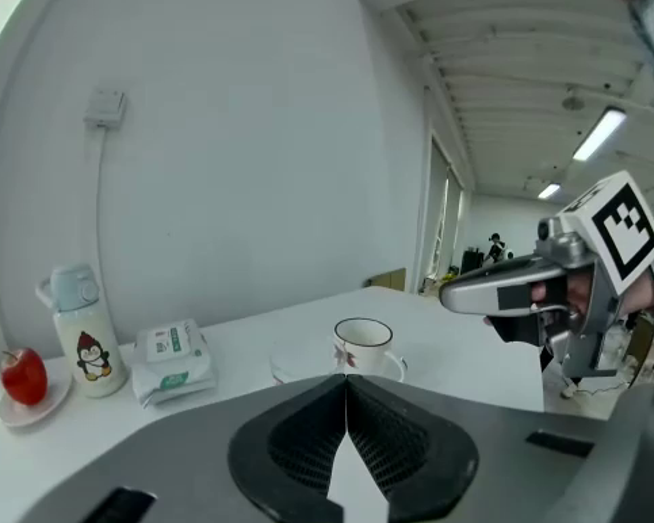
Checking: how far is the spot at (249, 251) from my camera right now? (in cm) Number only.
60.4
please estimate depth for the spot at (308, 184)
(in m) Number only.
0.732
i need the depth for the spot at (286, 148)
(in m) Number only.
0.638
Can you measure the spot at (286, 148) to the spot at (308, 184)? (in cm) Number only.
15.0
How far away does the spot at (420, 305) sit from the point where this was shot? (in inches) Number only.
25.0
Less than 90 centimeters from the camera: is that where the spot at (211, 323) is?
Yes
